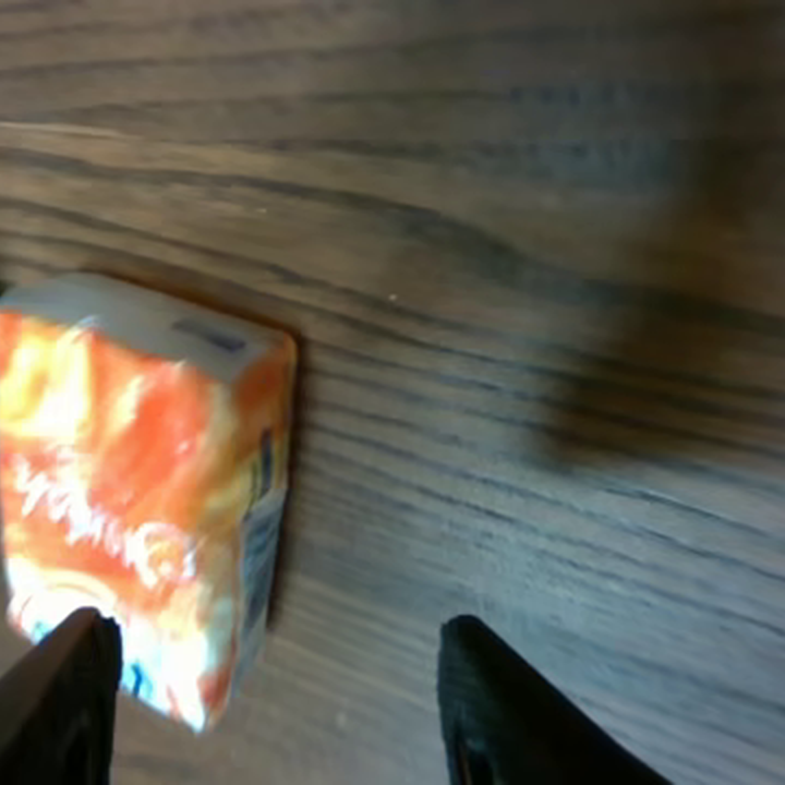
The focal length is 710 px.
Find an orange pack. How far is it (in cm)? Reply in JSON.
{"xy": [142, 380], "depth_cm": 10.9}
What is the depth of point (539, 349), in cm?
10.4
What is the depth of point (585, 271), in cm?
9.7
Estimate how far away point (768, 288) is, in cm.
8.8
